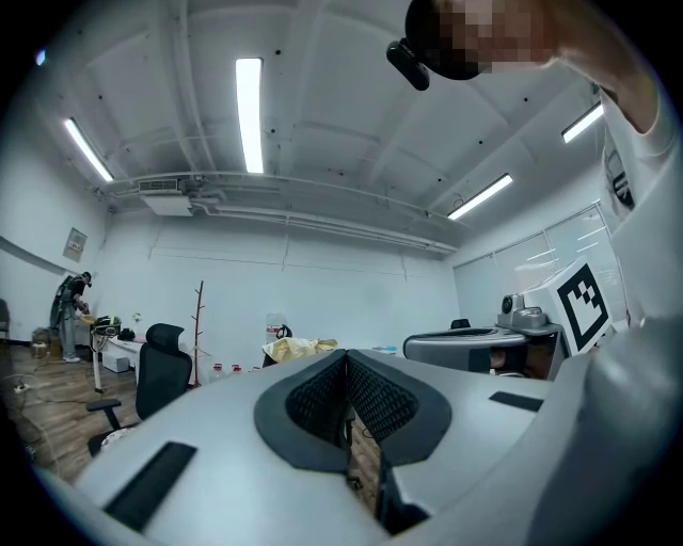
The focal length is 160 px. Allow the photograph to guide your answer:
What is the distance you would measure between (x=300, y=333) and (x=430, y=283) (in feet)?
9.682

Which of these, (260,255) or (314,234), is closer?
(260,255)

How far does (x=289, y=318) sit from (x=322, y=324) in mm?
537

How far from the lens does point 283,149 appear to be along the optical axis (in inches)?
78.48

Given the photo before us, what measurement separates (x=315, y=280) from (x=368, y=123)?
2.605 m

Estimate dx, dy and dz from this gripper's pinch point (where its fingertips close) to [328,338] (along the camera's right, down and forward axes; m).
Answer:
(-0.244, 1.040, 2.363)

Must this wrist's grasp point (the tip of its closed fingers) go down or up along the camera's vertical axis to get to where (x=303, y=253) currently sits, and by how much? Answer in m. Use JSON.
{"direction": "up", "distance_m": 0.369}

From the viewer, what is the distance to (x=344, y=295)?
277.4 centimetres

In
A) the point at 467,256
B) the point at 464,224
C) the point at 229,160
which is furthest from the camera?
the point at 467,256

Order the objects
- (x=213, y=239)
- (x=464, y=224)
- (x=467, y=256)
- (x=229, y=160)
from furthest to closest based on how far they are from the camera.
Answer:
(x=467, y=256) → (x=464, y=224) → (x=213, y=239) → (x=229, y=160)

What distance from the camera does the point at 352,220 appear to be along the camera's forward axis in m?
3.127

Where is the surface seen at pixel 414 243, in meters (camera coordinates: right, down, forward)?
(1.467, -0.560, 3.107)

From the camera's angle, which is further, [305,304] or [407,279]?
[407,279]

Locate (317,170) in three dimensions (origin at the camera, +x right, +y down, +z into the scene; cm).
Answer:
(-45.7, -182.5, 260.8)

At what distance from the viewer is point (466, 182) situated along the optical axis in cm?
245.0

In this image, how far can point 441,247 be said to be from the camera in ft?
10.821

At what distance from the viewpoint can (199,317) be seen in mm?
1934

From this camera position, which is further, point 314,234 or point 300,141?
point 314,234

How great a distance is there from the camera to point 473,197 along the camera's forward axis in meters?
1.952

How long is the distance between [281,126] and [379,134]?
1.431 m

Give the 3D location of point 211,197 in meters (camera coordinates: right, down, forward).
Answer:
(-2.029, -1.137, 1.960)

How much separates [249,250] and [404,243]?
2911 millimetres

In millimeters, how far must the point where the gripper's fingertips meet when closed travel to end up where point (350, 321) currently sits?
2680

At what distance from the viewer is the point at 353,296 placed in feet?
9.254

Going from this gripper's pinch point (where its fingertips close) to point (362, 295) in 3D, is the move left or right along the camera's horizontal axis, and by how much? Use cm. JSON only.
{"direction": "right", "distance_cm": 34.4}

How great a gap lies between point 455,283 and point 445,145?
291.1 centimetres

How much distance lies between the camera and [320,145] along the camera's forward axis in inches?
84.34
